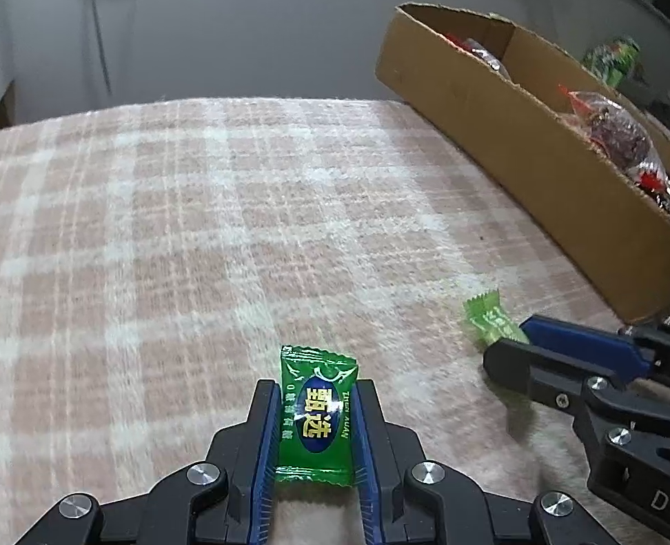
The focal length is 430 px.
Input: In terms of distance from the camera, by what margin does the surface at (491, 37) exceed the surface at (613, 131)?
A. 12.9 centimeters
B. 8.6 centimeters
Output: A
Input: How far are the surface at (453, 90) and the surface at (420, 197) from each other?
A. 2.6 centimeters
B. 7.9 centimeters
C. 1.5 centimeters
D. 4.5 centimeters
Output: B
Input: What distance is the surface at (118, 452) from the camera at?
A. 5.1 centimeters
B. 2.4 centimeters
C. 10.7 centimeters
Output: C
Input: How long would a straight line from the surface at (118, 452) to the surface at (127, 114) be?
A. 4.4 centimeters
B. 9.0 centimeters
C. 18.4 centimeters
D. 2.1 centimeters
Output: C
